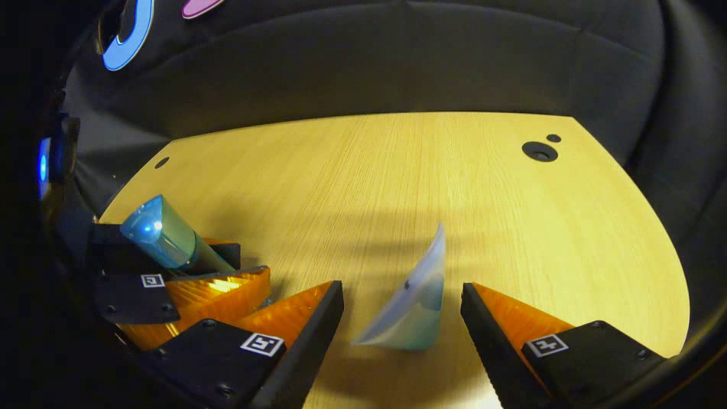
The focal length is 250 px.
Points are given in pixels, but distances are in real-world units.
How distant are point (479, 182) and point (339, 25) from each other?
0.331 metres

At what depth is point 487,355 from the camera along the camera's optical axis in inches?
3.30

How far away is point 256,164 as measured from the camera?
37.0 centimetres

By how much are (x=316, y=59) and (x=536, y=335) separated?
0.455m

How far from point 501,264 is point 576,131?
1.168ft

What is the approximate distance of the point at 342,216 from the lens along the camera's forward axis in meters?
0.265

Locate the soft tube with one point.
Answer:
(410,311)

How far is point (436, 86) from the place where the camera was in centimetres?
35.2

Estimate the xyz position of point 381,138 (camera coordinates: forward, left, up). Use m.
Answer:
(0.368, -0.026, 0.115)

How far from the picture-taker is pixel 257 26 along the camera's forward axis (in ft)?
0.902

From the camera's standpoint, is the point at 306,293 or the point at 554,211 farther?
the point at 554,211

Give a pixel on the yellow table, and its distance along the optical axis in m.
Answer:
(505, 223), 0.218 m

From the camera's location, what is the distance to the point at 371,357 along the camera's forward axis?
6.05 inches

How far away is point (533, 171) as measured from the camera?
261 millimetres

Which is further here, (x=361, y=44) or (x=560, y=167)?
(x=361, y=44)

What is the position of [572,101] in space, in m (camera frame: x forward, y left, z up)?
(0.298, -0.393, 0.217)

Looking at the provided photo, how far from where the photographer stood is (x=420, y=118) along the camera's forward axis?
15.66 inches

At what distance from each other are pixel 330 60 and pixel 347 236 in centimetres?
31.7

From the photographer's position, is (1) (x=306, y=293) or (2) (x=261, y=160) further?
(2) (x=261, y=160)
